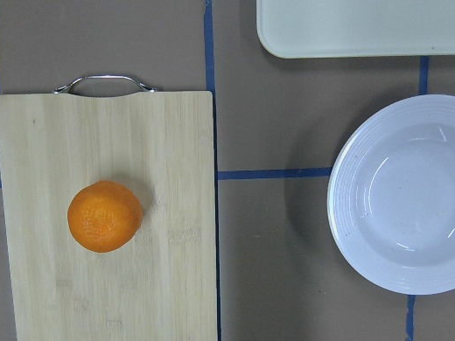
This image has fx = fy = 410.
Seen from the camera, the orange lies at a depth of 0.401 metres.
The orange measures 0.074 metres across.
